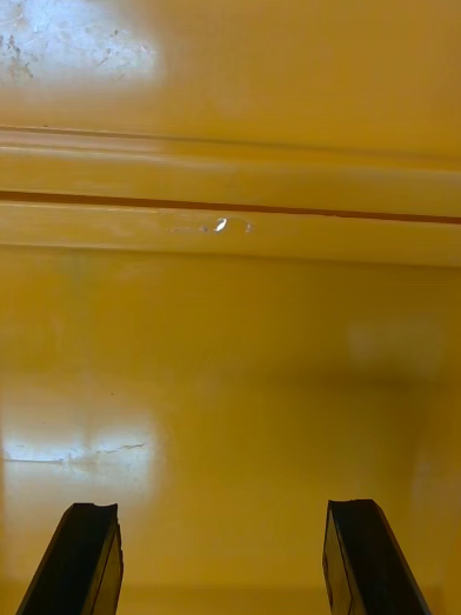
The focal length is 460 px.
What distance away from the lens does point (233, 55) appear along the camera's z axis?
195 millimetres

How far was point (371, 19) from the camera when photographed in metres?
0.19

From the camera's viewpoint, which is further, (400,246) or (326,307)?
(326,307)

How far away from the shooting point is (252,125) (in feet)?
0.67

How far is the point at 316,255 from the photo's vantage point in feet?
0.52

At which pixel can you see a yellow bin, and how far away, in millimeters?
(241, 406), 252 millimeters

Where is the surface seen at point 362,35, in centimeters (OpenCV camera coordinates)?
(5.6, -11.5, 19.3)

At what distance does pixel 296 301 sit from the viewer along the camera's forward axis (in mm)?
233

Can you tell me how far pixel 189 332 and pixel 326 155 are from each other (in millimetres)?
107

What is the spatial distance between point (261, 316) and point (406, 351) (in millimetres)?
79

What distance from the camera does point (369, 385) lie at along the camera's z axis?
0.25 metres

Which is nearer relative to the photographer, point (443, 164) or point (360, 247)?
point (360, 247)

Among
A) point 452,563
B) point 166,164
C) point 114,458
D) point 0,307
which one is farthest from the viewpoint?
point 452,563

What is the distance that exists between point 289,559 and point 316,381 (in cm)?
12.6

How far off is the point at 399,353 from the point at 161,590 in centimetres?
21.3

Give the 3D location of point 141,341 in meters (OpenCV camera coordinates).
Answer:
(-0.046, 0.017, 0.238)

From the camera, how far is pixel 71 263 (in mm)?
224

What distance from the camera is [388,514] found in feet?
0.92
